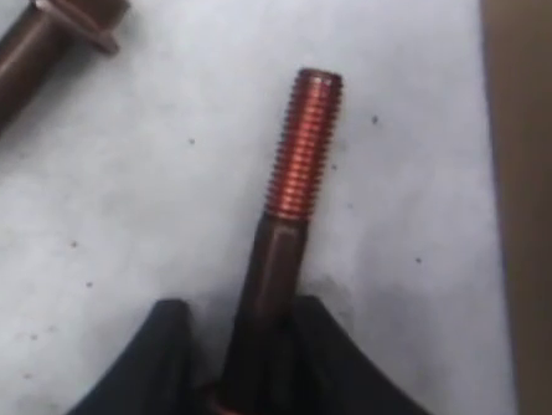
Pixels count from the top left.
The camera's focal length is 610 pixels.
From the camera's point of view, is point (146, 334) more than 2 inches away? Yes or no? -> Yes
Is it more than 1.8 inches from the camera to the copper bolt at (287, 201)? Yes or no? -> Yes
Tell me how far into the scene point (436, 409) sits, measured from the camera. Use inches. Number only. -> 5.6
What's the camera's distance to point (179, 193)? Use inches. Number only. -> 4.6
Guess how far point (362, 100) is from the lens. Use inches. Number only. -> 4.7
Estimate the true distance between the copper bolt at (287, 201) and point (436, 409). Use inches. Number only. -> 2.7
